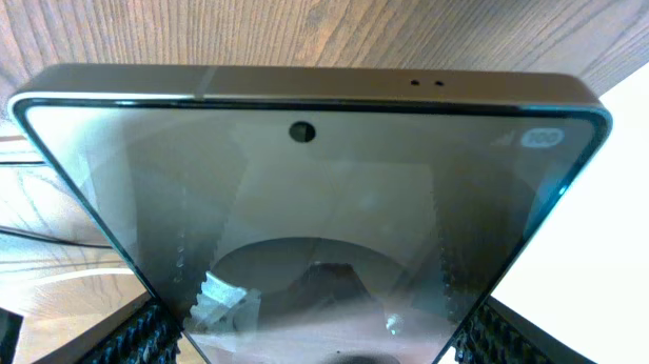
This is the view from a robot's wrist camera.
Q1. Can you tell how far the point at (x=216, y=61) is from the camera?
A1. 9.7 inches

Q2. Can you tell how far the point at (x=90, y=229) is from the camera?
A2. 17.9 inches

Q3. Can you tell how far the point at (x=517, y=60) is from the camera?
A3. 11.8 inches

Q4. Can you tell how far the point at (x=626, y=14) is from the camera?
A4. 10.7 inches

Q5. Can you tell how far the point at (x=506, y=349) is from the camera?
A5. 3.0 inches

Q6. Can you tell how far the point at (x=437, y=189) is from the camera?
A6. 2.5 inches

